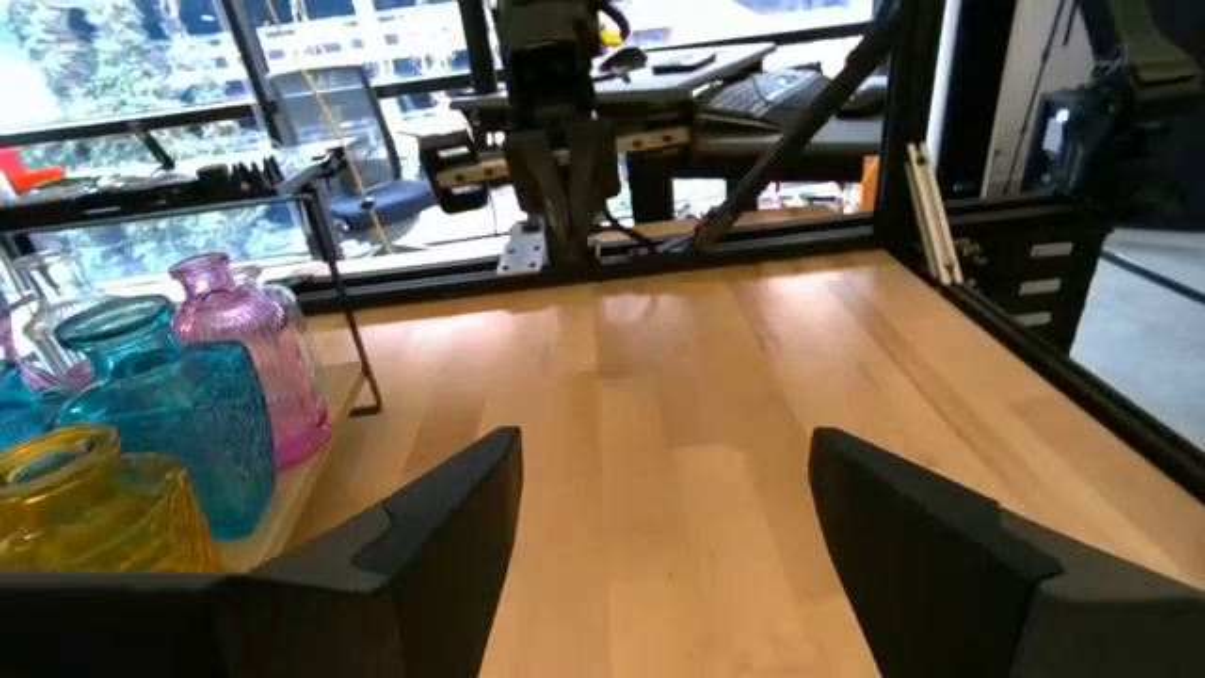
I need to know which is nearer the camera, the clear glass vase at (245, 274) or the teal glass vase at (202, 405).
teal glass vase

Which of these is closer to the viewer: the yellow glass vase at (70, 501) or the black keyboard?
yellow glass vase

